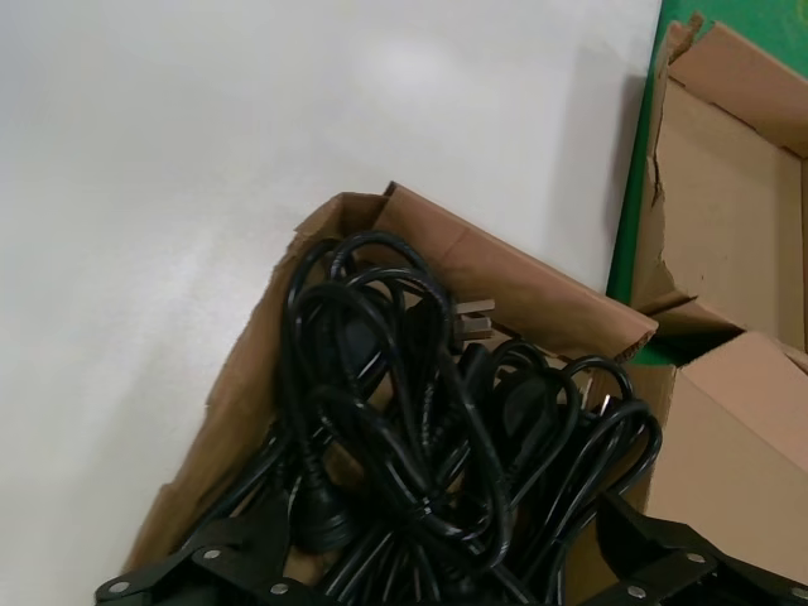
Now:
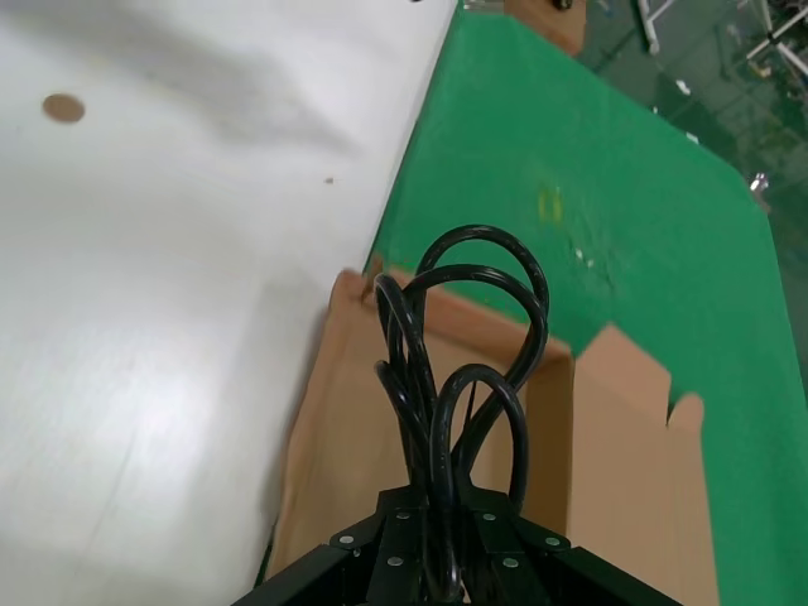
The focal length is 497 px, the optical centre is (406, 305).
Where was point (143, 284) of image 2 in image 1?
[489, 35]
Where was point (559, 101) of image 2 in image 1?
out of view
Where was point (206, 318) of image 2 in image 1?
[540, 70]
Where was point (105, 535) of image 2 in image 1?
[500, 221]
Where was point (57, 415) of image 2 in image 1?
[450, 126]
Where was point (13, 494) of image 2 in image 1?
[434, 178]
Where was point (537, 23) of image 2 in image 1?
out of view
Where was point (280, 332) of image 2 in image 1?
[597, 90]
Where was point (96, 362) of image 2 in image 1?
[469, 91]
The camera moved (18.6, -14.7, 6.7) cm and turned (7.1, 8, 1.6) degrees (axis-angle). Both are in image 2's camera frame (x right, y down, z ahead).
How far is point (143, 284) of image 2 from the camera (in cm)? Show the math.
Same point in image 1: (489, 35)
Lens distortion: small
With the camera's turn undone = (489, 35) rotated by (-7.1, -8, -1.6) degrees = (410, 112)
Disparity in x = 410 - 143 = 267 px
Pixels from centre = 410 - 406 = 4 px
Depth = (focal length × move right - pixels from centre × move ahead) / disparity = (497 × 18.6 - 4 × 6.7) / 267 = (9244.2 - 26.8) / 267 = 9217.4 / 267 = 34.5 cm
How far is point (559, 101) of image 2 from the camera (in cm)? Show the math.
Same point in image 1: out of view, so can't triangulate
Depth by eye ≈ 65.0 cm
